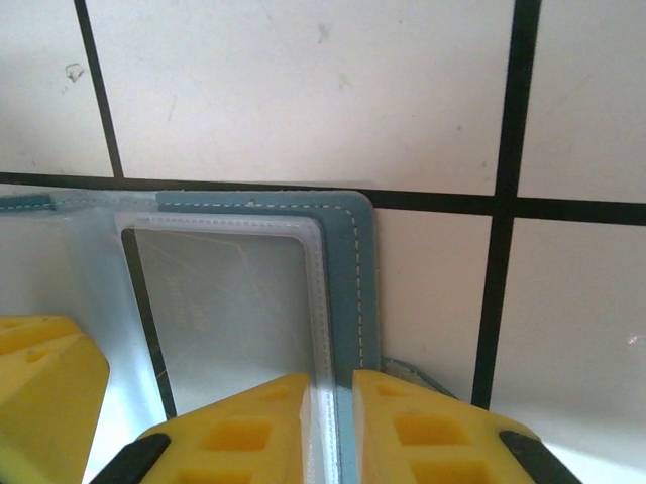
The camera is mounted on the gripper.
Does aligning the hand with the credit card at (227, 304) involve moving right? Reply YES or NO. NO
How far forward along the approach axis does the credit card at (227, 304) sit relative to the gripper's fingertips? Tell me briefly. 0.016m.
